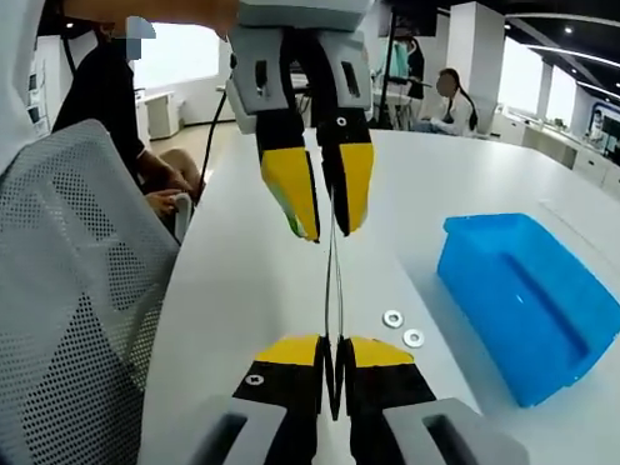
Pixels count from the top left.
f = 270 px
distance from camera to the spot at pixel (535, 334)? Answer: About 10.4 cm.
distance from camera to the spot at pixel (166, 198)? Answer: About 63.5 cm.
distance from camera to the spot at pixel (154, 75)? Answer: About 329.6 cm.
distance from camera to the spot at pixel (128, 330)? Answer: About 16.6 cm.
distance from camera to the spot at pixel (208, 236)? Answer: About 26.2 cm.
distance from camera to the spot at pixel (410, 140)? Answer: About 62.3 cm.
